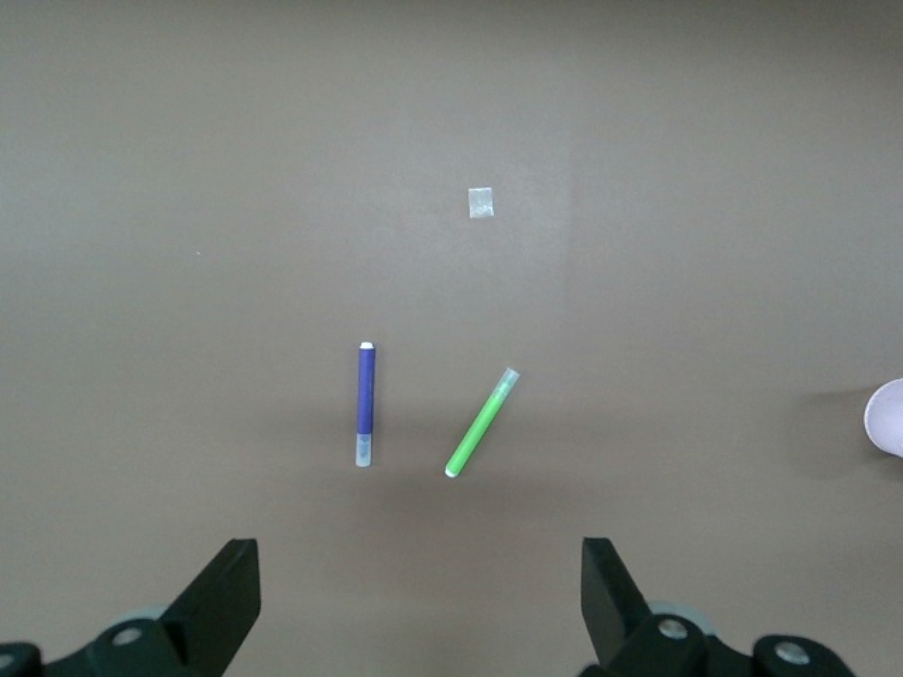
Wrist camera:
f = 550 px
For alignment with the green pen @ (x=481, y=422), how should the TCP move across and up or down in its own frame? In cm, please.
Move the gripper 3.6 centimeters right and 5.4 centimeters down.

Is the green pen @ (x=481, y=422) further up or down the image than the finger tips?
The green pen @ (x=481, y=422) is further up in the image.

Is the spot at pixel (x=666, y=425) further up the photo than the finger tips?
Yes.

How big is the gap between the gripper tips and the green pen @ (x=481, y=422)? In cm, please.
Looks like 40.8 centimeters.

